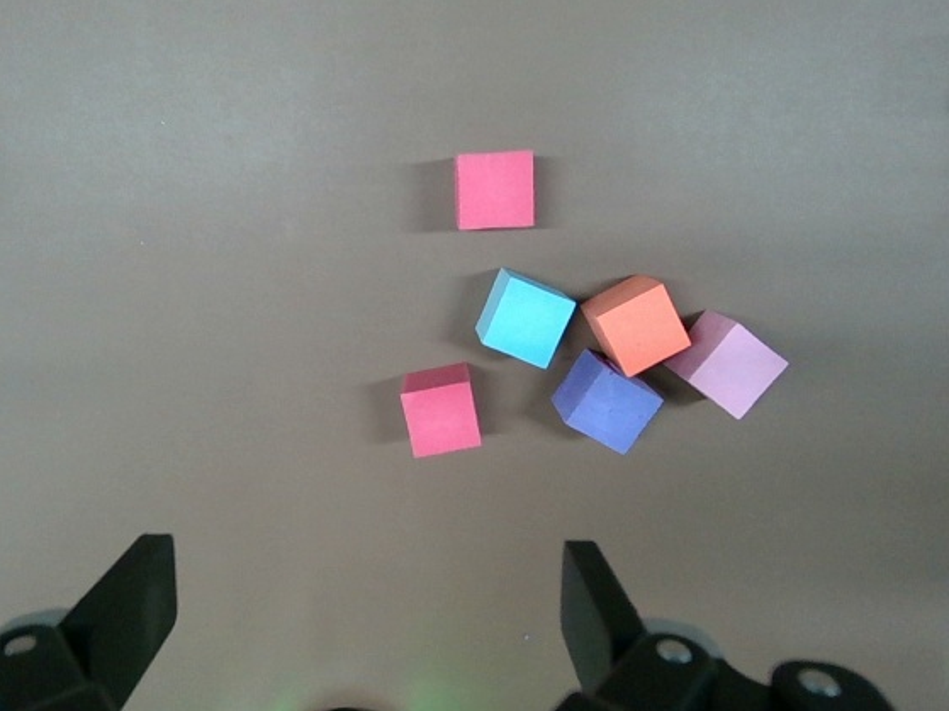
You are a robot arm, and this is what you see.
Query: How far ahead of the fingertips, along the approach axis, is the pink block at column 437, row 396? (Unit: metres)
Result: Around 0.392 m forward.
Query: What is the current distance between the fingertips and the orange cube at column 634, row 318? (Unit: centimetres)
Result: Around 43.0 cm, I'd say.
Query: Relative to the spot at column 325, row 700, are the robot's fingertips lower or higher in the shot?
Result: In the shot, the robot's fingertips appear higher than the spot at column 325, row 700.
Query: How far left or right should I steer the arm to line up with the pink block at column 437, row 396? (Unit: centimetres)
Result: 3.2 cm right, roughly.
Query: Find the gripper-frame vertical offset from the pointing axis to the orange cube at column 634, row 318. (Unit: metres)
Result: It's 0.036 m up.
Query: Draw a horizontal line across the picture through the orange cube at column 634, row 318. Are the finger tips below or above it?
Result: The finger tips appear below the orange cube at column 634, row 318 in the picture.
